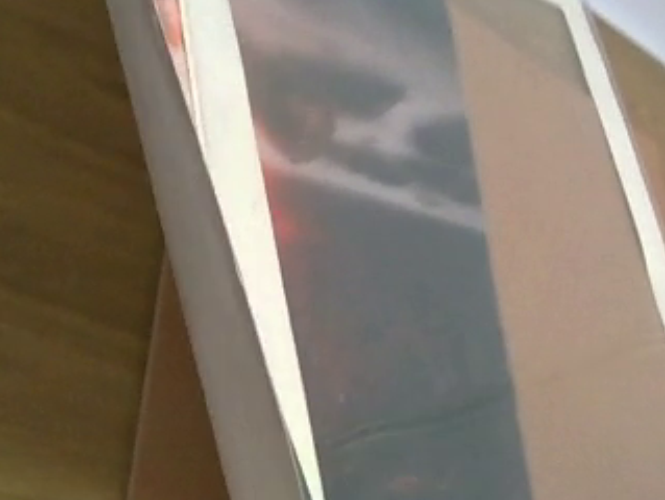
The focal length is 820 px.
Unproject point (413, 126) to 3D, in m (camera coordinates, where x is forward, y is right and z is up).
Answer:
(0.358, 0.035, 0.053)

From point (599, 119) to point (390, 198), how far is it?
20.1cm

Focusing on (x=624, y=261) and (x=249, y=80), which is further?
(x=624, y=261)

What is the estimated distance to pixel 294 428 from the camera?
0.255 metres

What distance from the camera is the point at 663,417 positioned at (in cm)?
39.2

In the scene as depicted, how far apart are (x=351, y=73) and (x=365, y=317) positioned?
0.109 m

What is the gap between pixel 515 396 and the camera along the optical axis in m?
0.329

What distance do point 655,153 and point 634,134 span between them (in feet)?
0.067

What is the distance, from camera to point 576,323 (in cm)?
37.8

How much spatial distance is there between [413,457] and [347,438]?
0.030 meters

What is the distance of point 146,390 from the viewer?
0.781 ft

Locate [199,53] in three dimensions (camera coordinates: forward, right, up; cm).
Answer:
(29.1, -4.6, 6.8)

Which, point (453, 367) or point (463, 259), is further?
point (463, 259)

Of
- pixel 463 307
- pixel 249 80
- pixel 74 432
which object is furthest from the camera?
pixel 463 307

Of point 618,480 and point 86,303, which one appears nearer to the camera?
point 86,303

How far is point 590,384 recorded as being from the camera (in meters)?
0.366

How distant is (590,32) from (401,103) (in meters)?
0.214

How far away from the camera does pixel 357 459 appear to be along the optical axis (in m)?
0.266

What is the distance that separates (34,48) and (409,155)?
0.505ft

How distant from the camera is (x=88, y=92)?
0.888 feet

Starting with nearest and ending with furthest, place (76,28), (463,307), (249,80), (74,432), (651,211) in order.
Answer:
(74,432)
(76,28)
(249,80)
(463,307)
(651,211)

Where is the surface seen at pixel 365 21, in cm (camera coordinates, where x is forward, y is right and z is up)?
(36.6, 1.5, 9.9)

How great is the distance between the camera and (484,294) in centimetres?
34.3
